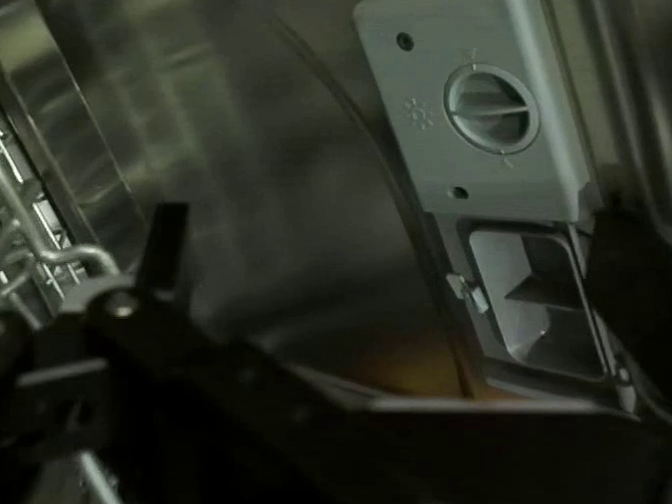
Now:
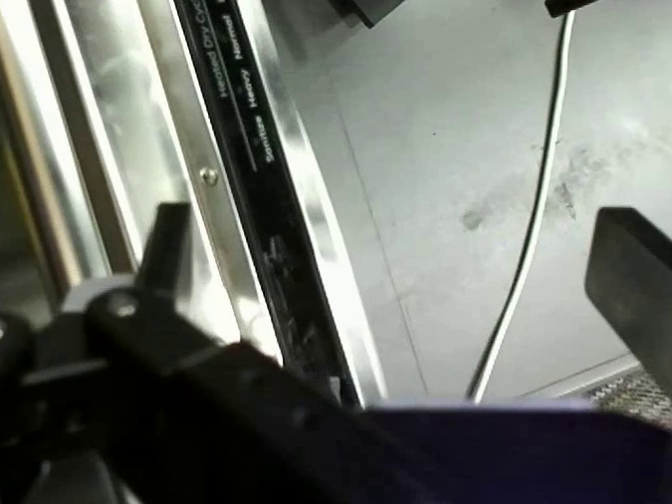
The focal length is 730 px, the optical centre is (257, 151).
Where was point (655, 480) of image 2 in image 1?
on the gripper
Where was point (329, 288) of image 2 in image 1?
out of view
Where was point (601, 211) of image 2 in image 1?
moved
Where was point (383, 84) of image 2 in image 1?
out of view
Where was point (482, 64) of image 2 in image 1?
out of view
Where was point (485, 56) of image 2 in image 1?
out of view
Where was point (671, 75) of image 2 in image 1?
out of view
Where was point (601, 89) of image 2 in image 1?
out of view
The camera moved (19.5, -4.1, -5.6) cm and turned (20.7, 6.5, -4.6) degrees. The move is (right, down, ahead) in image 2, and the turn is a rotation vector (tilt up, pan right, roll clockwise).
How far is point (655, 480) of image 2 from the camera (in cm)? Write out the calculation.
Same point in image 1: it moves with the camera, so can't triangulate
Depth by eye ≈ 7.7 cm
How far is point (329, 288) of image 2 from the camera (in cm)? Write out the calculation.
Same point in image 1: out of view, so can't triangulate
Depth by eye ≈ 27.6 cm
